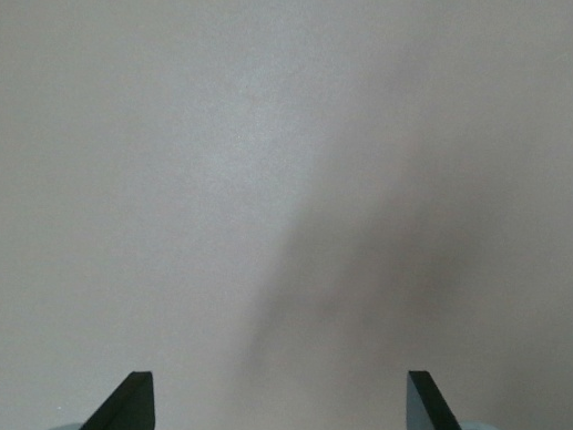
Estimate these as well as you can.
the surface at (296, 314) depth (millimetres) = 306
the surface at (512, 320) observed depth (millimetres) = 296
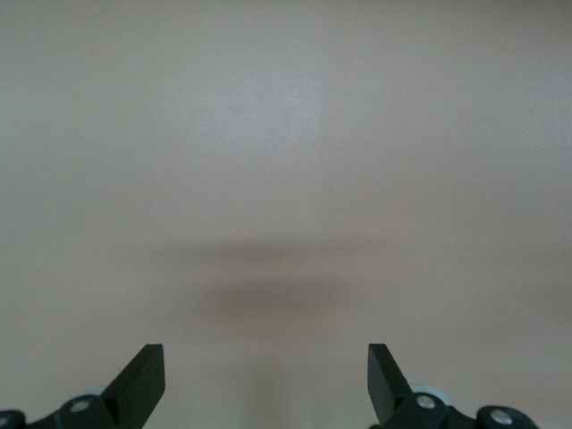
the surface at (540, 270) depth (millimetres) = 626
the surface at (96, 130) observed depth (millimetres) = 560
